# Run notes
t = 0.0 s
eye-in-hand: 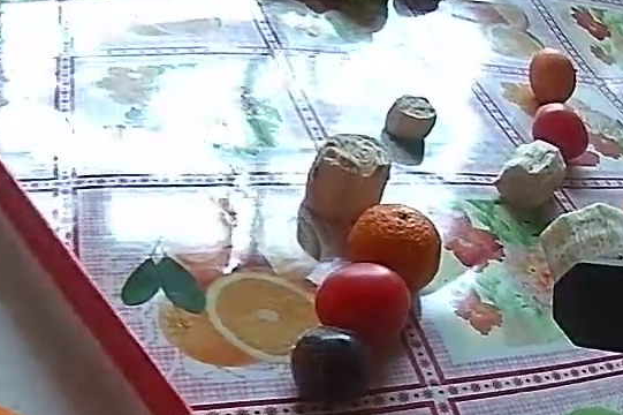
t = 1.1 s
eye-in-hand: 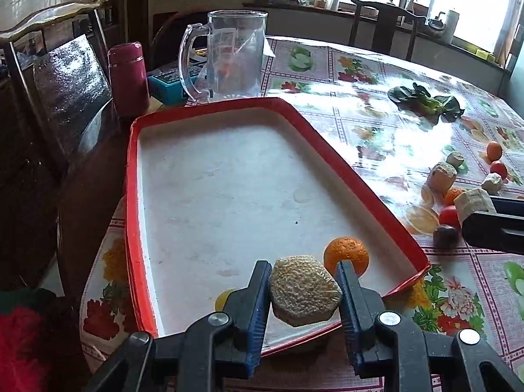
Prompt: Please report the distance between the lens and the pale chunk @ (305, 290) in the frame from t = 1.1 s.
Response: 3.9 in

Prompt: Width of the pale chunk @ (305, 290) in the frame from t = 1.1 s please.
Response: 1.0 in

